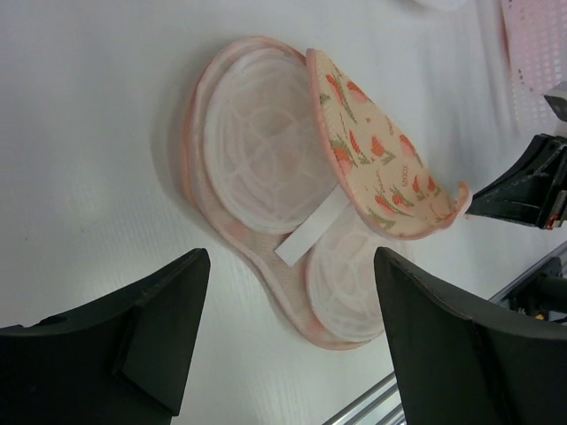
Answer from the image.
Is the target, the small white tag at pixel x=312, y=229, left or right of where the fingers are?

Right.

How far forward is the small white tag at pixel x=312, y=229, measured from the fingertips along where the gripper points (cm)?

Approximately 11.7 centimeters.

